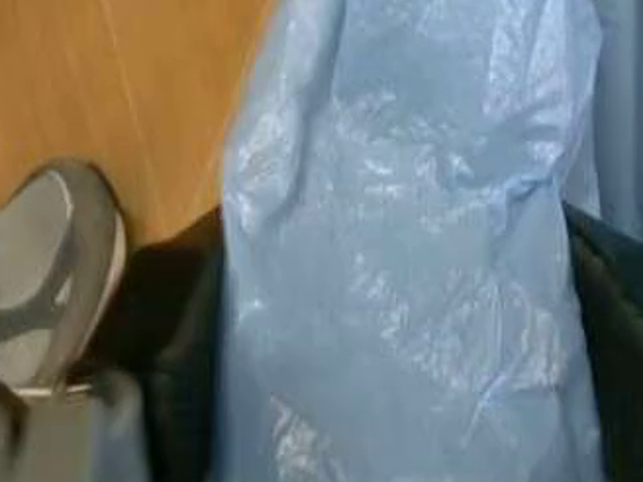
[request] Which sits further from the lens, the surface at (522, 169) or the surface at (149, 220)?
[reply] That would be the surface at (149, 220).
[request] How far back from the lens is the surface at (536, 155)?
[reply] Roughly 4.4 in from the viewpoint.
[request] what's the gap in depth from the surface at (346, 208) to the surface at (95, 206)
[reply] The surface at (95, 206) sits 10.2 in further back.
[request] The surface at (116, 83) from the surface at (95, 206), distance?
[reply] I'd say 4.5 in.
[request] Determine whether the surface at (116, 83) is positioned at a distance of less than 9 in from the camera. True or false?
[reply] false
[request] So how far away from us is the surface at (42, 108) in this picture?
[reply] It's 18.6 in away.
